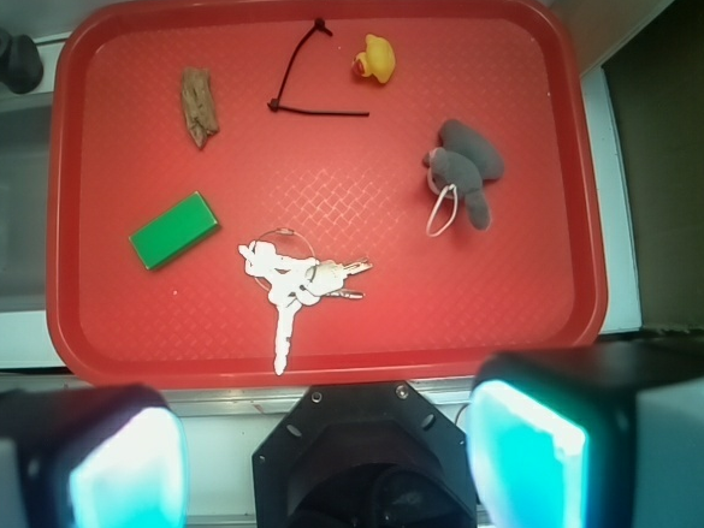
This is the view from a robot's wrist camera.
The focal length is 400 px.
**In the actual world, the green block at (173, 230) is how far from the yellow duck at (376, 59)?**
21.4 centimeters

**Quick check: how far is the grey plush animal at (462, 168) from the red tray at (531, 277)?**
10.5 centimeters

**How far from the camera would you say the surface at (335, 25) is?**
33.6 centimeters

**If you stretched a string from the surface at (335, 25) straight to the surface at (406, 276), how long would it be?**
22.3 centimeters

